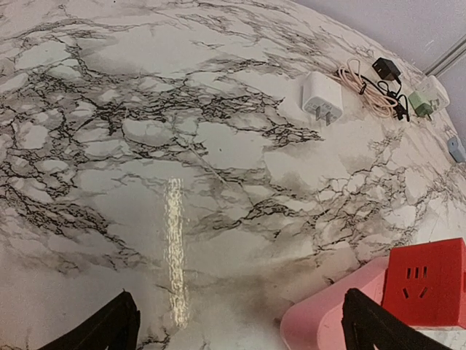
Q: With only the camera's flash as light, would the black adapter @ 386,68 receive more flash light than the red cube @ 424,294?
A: No.
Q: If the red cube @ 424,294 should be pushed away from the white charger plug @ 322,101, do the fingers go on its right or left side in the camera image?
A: Left.
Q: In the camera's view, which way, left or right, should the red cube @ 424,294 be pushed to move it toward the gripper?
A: Left.
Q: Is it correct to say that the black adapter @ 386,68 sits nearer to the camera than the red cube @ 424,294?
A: No.
